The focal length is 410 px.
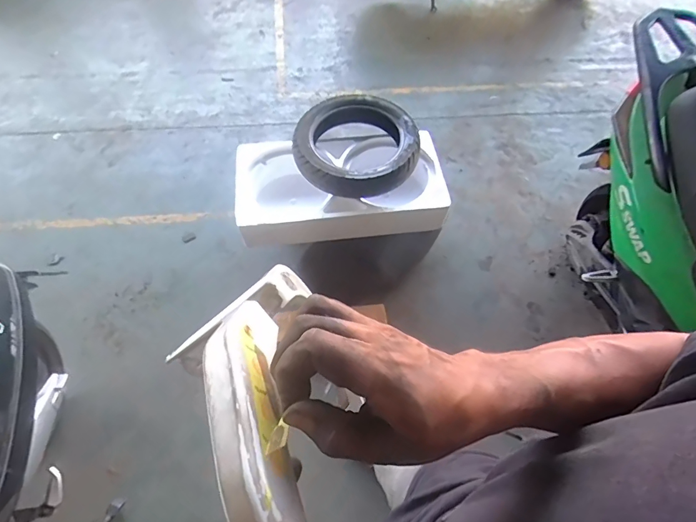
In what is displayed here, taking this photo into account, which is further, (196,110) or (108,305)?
(196,110)

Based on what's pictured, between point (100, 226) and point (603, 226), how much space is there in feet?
6.124

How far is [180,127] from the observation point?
204.8 cm

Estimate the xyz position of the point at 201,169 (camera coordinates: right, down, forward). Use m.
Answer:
(-0.711, -0.444, 1.980)

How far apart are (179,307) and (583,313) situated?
1.539 meters

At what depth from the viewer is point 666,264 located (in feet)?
3.327

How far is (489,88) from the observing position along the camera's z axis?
6.941ft

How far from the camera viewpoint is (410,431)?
0.691 feet

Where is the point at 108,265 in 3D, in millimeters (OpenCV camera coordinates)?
(-889, 15, 1514)

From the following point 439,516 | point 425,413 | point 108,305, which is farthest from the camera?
point 108,305

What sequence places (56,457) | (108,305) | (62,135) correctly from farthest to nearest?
(62,135) > (108,305) > (56,457)

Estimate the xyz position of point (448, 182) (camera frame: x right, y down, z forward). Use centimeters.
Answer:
(45.8, -35.6, 185.1)

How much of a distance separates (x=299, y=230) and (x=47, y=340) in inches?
32.34

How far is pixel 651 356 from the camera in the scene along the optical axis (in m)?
0.306

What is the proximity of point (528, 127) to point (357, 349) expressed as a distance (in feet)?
7.103

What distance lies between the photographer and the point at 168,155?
196.0 centimetres

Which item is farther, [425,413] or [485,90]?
[485,90]

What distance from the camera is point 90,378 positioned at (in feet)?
4.451

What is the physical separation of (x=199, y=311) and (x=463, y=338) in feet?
3.436

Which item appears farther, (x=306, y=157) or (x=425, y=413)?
(x=306, y=157)

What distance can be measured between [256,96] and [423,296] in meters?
1.432

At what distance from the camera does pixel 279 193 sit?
1456mm

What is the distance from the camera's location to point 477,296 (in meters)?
1.579
